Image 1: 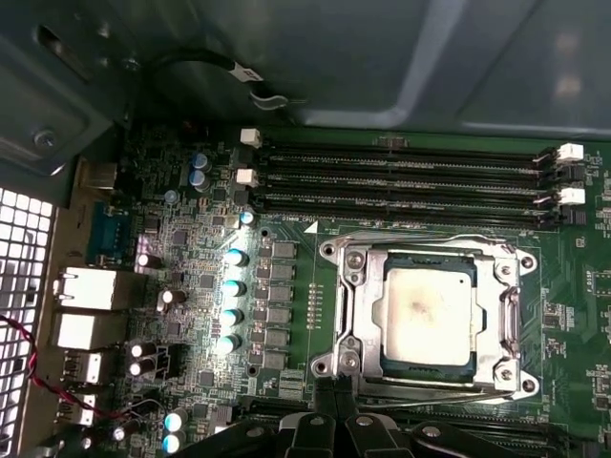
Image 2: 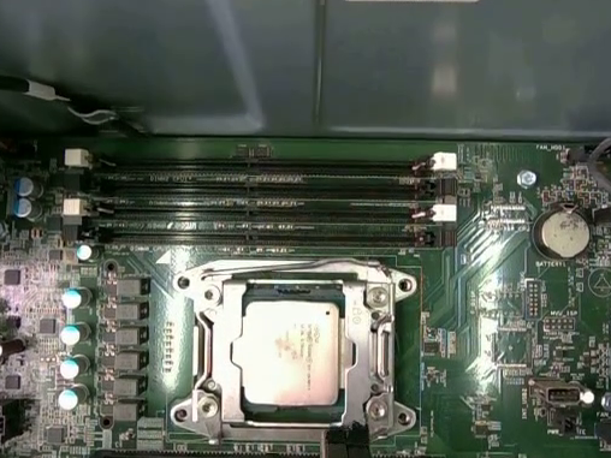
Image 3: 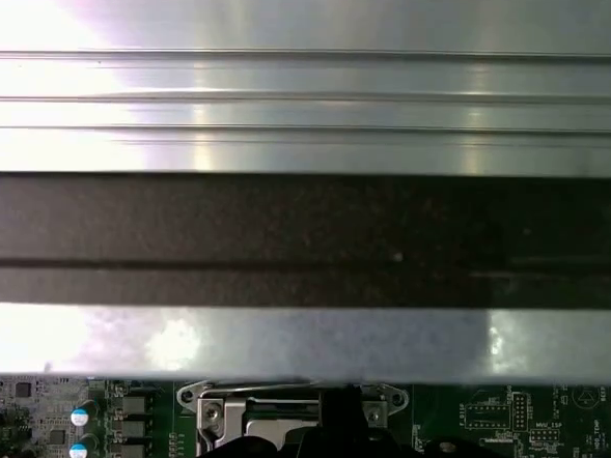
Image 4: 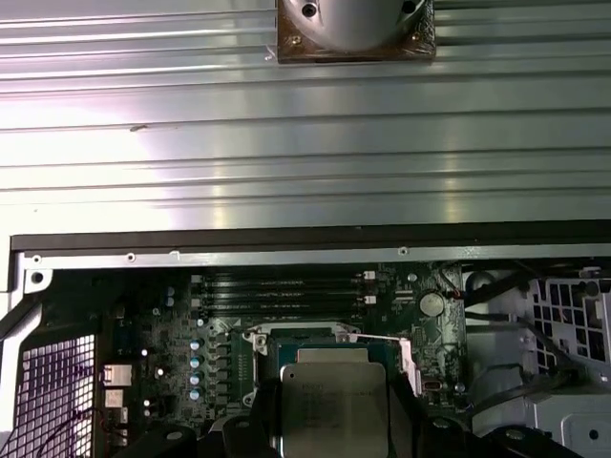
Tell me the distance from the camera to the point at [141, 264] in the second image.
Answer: roughly 0.204 metres
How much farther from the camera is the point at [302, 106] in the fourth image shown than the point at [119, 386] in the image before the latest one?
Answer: 0.200 metres
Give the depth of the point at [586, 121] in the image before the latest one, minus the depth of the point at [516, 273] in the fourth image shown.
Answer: -0.127 metres
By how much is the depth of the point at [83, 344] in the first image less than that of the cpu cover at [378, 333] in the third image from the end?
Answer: 0.037 metres
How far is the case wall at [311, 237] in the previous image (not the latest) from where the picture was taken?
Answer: roughly 0.036 metres
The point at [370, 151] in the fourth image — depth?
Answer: roughly 0.377 metres
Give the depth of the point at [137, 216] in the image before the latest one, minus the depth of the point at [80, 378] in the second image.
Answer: -0.164 metres
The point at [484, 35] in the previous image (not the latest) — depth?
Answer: roughly 0.212 metres
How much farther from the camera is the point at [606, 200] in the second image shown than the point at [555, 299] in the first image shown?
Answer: 0.028 metres
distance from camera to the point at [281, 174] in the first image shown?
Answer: roughly 0.190 metres
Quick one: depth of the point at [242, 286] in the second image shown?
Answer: roughly 0.196 metres
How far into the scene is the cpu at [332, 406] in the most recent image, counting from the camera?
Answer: roughly 0.149 metres
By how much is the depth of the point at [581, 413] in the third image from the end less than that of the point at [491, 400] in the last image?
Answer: 0.078 metres
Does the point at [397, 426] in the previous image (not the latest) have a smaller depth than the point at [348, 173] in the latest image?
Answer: yes
